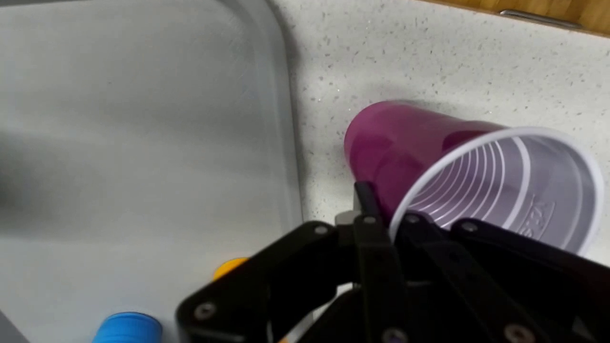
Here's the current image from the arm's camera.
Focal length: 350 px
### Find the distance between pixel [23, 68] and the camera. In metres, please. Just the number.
0.209

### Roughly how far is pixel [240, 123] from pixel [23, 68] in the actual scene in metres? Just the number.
0.132

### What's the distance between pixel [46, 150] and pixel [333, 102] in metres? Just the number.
0.200

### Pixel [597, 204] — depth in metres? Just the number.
0.143

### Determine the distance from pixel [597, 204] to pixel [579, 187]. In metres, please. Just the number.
0.009

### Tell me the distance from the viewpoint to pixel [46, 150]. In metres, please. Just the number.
0.239

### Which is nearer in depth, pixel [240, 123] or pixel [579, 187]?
pixel [579, 187]

